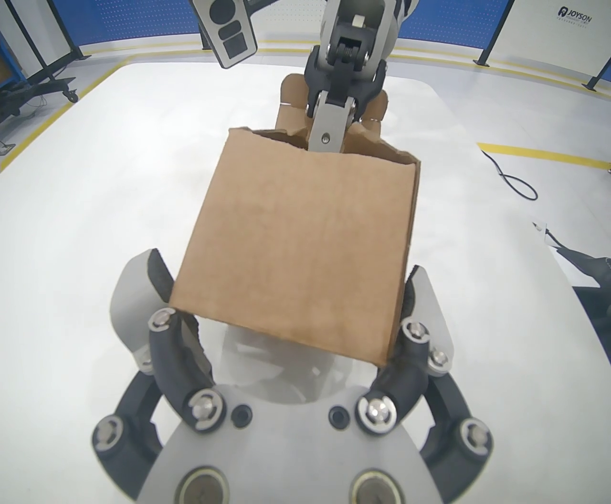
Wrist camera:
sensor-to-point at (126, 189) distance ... 22.3 cm
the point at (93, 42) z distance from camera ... 222.8 cm
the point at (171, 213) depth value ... 20.8 cm
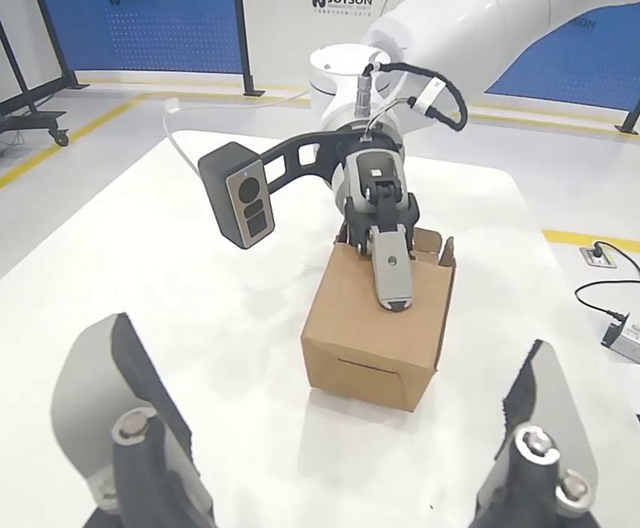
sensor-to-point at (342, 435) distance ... 24.6 cm
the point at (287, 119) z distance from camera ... 269.7 cm
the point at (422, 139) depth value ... 253.4 cm
